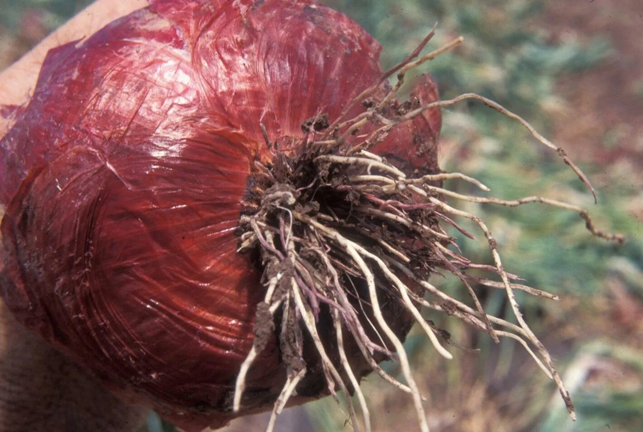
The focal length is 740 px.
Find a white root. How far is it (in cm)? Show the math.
Pixel: (514, 301)
Edges: (431, 197), (575, 416)
Size in the image = sqrt((575 - 431)^2 + (416 - 197)^2) = 262 px
Actual size ≈ 5.2 cm
Depth = focal length * actual size / size in the image = 740 * 5.2 / 262 = 14.7 cm
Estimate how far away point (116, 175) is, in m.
0.145
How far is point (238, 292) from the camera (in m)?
0.152
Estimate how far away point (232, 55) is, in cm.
15.4
